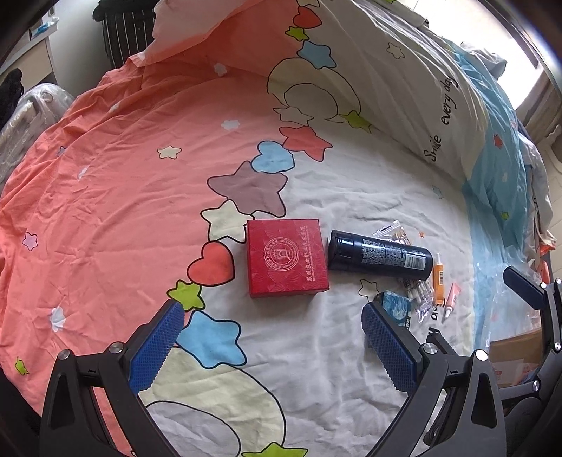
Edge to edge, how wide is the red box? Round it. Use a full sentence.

The real width of the red box is roughly 7 centimeters.

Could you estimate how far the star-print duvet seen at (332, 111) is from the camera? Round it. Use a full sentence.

Looking through the camera, the star-print duvet is about 35 centimeters away.

